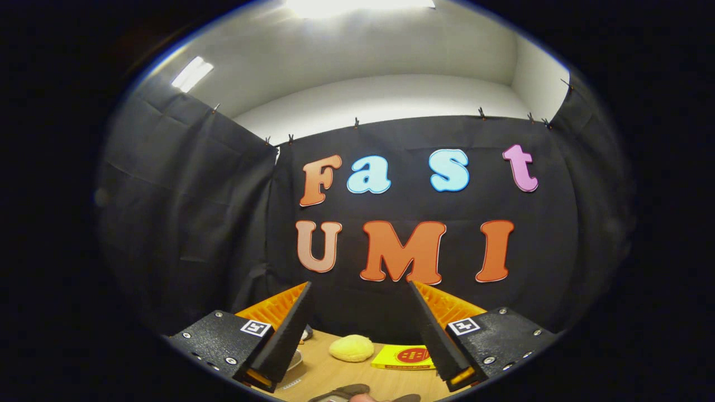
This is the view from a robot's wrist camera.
Next, the distance between the point at (356, 149) and the point at (400, 138).
A) 27 centimeters
B) 17 centimeters
C) 66 centimeters
D) 42 centimeters
A
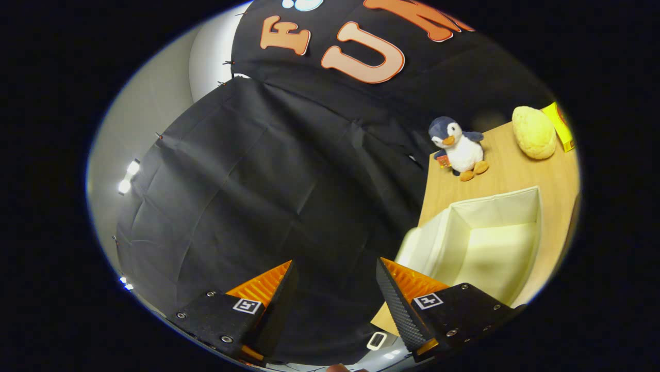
Next, the distance between the plush penguin at (458, 148) and the point at (200, 165).
A) 185 centimeters
B) 112 centimeters
B
